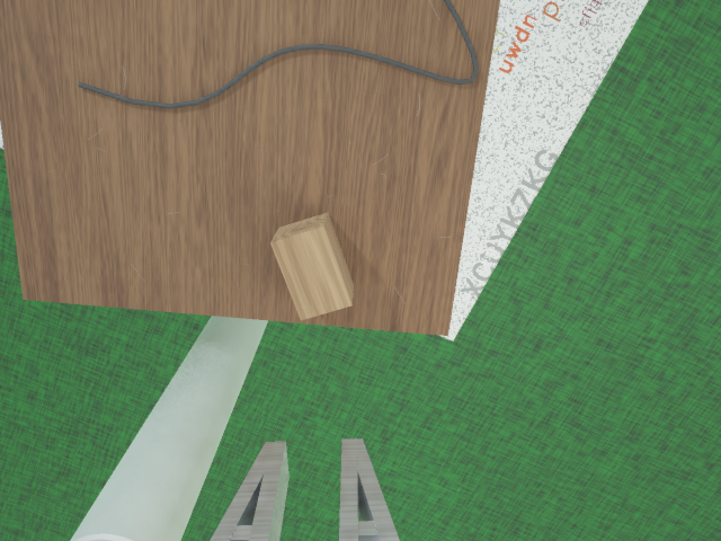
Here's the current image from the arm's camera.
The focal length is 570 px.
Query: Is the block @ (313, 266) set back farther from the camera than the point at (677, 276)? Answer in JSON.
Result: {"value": false}
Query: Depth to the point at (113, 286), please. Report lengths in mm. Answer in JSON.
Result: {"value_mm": 419}
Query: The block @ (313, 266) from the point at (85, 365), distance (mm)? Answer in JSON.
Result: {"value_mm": 1018}
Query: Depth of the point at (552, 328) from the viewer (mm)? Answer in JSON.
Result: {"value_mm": 1155}
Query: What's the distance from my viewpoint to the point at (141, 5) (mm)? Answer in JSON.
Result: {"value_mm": 354}
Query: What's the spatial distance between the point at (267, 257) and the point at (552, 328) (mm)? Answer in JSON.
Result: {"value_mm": 884}
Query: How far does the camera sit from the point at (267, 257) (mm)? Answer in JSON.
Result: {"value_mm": 409}
